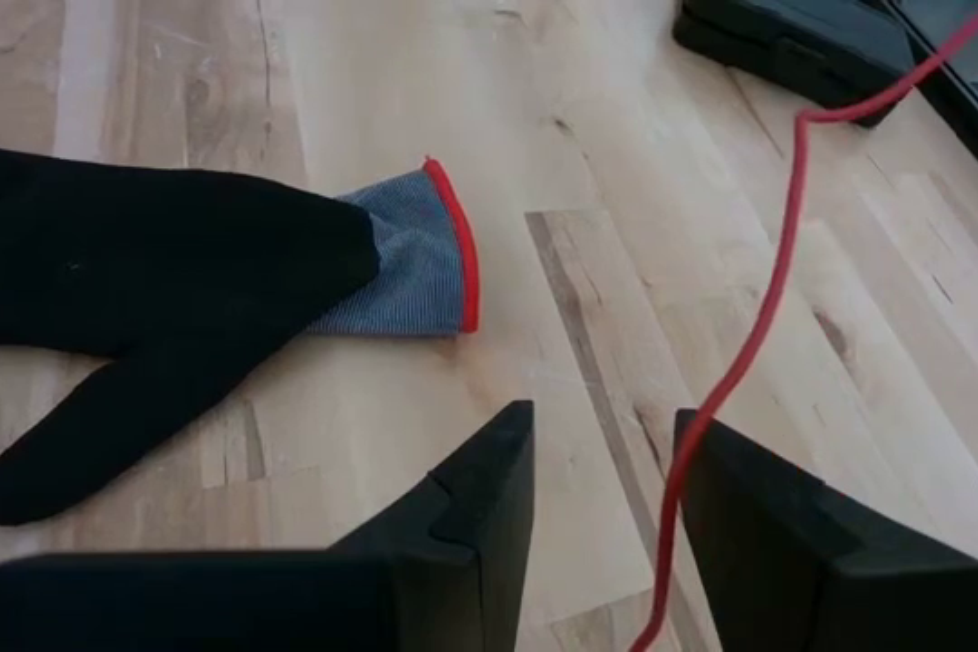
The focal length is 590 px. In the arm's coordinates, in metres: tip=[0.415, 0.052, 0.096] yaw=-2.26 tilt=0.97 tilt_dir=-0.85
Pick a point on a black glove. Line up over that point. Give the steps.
Black glove: pixel (162, 270)
Where the gripper would land: (517, 555)
Error right in the picture: about -0.128 m
Error up in the picture: about 0.080 m
Picture right, in the arm's axes = (cos(yaw), sin(yaw)) = (cos(-2.26), sin(-2.26)) = (-0.636, -0.772)
Picture up, in the arm's axes = (-sin(yaw), cos(yaw)) = (0.772, -0.636)
Move = error right * picture right + error up * picture up = -0.128 * (-0.636, -0.772) + 0.080 * (0.772, -0.636) = (0.143, 0.048) m
New position = tip + move = (0.415, 0.052) + (0.143, 0.048) = (0.558, 0.100) m
Length of the move = sqrt(0.143^2 + 0.048^2) = 0.151 m
Lined up before the move (within 0.02 m)? 0.151 >= 0.02, so no
